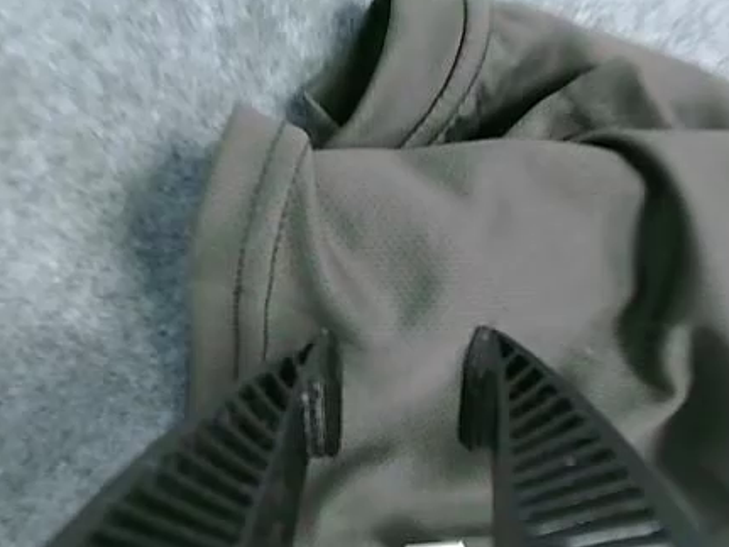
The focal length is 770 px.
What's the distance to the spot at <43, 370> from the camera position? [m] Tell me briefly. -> The spot at <43, 370> sits about 0.217 m away.
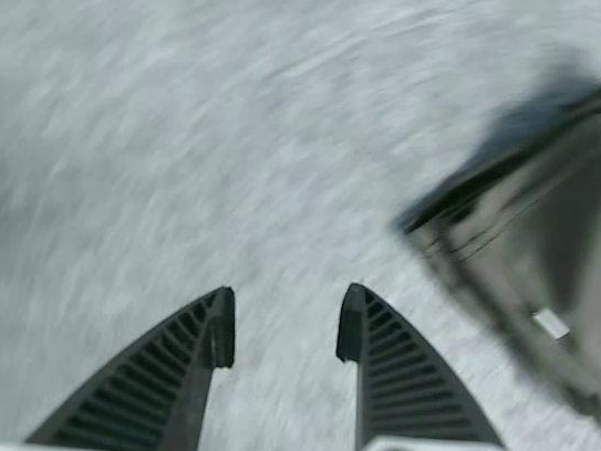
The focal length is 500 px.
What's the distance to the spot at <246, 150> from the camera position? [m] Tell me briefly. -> The spot at <246, 150> sits about 0.267 m away.
